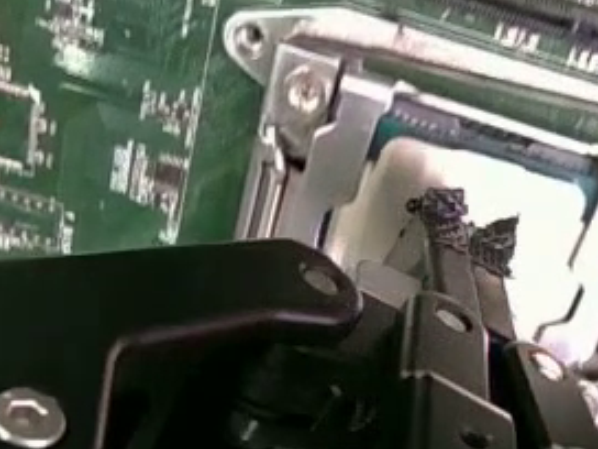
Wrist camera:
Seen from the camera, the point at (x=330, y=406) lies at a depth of 108mm.
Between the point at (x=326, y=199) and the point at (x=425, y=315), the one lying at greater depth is the point at (x=326, y=199).
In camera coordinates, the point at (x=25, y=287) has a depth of 88mm.
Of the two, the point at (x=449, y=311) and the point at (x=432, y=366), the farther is the point at (x=449, y=311).
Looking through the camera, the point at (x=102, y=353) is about 83mm away.
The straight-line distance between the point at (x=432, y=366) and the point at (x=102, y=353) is 40mm.
